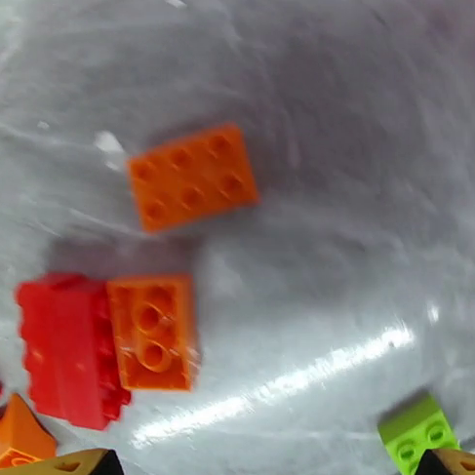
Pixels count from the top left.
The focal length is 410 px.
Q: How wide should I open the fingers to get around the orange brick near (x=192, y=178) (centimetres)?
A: Approximately 3.3 centimetres
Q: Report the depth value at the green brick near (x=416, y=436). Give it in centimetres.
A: Approximately 16.9 centimetres
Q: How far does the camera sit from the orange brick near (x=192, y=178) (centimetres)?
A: Approximately 15.4 centimetres
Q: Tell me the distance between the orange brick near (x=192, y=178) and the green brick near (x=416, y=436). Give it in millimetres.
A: Approximately 149 millimetres
